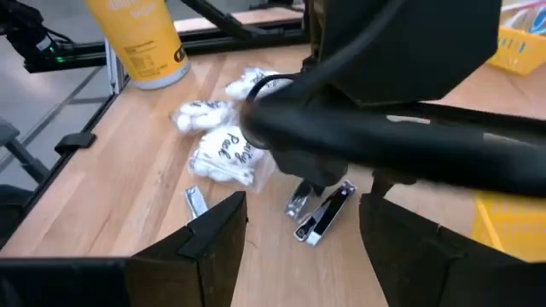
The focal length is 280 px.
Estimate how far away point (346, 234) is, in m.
0.257
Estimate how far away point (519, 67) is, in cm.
35.5
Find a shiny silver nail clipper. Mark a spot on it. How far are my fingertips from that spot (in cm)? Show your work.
Where the fingertips would meet: pixel (301, 201), depth ≈ 10.9 cm
Shiny silver nail clipper: pixel (310, 233), depth ≈ 26.2 cm
Ahead = object depth - fingertip depth = 26.2 - 10.9 = 15.3 cm
Right of the fingertips ≈ 2.3 cm
Down from the fingertips ≈ 5.6 cm
Straight-line distance = sqrt(ahead^2 + right^2 + down^2) = sqrt(15.3^2 + 2.3^2 + 5.6^2) = 16.5 cm
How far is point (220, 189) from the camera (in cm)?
31.7
